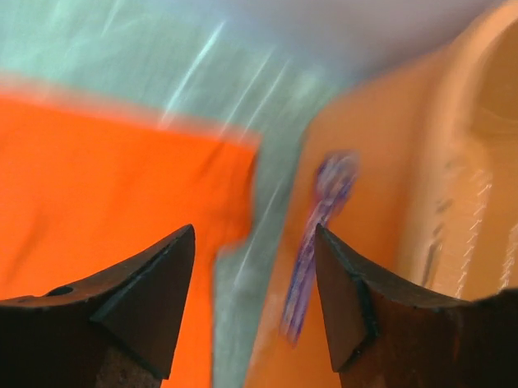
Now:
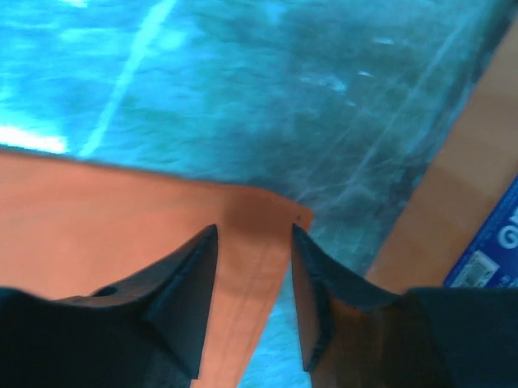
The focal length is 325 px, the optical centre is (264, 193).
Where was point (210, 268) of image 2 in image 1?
on the gripper
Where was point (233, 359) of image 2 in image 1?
out of view
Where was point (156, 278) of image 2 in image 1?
on the gripper
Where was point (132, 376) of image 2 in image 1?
on the gripper
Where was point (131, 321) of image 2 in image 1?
on the gripper
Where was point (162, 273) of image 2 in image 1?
on the gripper
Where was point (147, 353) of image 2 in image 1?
on the gripper
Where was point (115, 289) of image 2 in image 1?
on the gripper
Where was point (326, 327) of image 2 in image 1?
on the gripper
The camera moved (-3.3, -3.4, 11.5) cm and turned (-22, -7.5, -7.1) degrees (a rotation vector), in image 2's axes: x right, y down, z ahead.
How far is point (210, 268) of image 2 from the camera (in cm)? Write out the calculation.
In image 1: it moves with the camera, so can't triangulate
Estimated depth ≈ 13.2 cm
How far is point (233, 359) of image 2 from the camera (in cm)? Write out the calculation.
In image 1: out of view, so can't triangulate
Estimated depth ≈ 22.0 cm
